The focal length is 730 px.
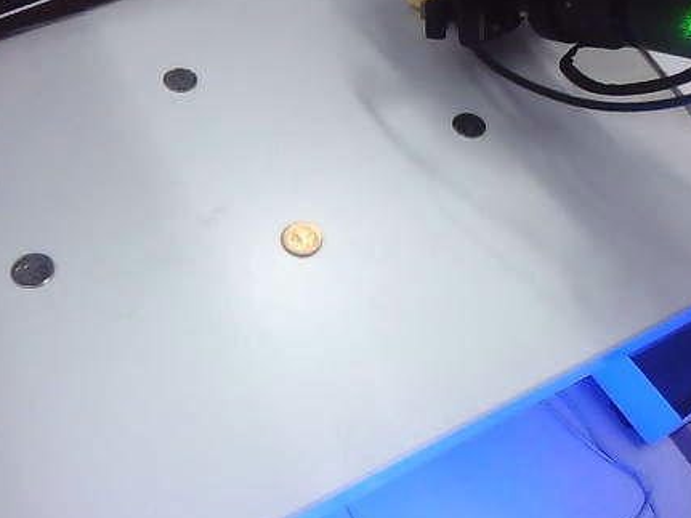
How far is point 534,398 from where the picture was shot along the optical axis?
0.332 metres

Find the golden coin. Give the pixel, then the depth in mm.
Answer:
(300,238), 355 mm

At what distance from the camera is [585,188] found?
0.396 m

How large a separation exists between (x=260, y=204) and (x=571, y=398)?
0.954 m

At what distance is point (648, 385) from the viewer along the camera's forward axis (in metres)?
1.096

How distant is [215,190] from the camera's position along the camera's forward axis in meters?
0.366

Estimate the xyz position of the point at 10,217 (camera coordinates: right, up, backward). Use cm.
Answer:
(-16.0, 2.0, -34.2)

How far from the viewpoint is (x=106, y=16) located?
43.0 cm

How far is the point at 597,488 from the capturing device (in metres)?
1.105

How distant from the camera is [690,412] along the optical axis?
3.516ft

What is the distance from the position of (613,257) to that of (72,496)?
273 millimetres

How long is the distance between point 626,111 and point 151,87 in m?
0.271

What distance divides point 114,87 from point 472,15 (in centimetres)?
19.4

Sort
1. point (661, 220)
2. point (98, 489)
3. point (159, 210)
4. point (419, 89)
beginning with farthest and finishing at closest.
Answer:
point (419, 89) > point (661, 220) > point (159, 210) > point (98, 489)

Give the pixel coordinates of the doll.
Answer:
[427, 0]

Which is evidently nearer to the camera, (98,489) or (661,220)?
(98,489)

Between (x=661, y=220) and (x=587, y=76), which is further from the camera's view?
(x=587, y=76)

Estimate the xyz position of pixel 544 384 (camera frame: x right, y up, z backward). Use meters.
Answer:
(0.088, -0.056, -0.328)

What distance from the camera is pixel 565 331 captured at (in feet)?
1.127
